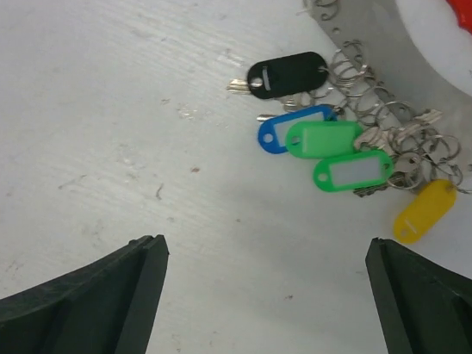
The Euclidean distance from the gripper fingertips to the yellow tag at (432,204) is 5.2 inches.
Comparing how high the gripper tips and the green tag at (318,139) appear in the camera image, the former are lower.
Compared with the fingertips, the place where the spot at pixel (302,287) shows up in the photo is lower.
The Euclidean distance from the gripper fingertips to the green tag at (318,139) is 3.7 inches.
